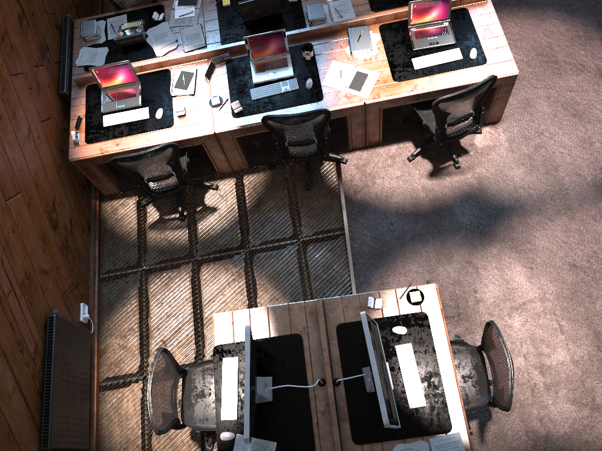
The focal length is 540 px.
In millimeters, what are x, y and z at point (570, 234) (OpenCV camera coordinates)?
(2421, 84, 4803)

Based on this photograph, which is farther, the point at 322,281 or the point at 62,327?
the point at 322,281

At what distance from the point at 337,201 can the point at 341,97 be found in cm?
100

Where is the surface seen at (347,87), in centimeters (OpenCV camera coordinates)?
(42, -125, 485)

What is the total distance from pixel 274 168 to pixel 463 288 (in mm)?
2175

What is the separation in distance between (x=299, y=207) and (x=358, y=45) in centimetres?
161

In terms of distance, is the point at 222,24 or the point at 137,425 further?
the point at 222,24

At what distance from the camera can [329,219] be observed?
17.0 feet

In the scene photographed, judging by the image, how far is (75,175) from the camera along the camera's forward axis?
17.2 ft

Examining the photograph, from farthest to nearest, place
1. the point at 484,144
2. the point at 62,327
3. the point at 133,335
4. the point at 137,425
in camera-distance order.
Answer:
the point at 484,144 → the point at 133,335 → the point at 137,425 → the point at 62,327

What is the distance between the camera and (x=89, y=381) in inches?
181

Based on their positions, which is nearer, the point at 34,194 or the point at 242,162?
the point at 34,194

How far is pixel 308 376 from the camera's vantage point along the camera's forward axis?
12.8 ft

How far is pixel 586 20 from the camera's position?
570cm

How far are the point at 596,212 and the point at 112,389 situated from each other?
4645mm

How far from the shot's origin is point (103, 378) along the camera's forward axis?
4.83 meters

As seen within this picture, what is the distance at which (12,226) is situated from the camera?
4.05 metres

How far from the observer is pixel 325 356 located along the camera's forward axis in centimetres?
384

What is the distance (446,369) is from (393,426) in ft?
2.30

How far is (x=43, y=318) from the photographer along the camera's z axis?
13.9 feet

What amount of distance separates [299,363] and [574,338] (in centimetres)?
235

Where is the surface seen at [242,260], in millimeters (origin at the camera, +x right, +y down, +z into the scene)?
(-559, 338, 5118)

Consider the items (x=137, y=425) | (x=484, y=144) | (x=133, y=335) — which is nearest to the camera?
(x=137, y=425)
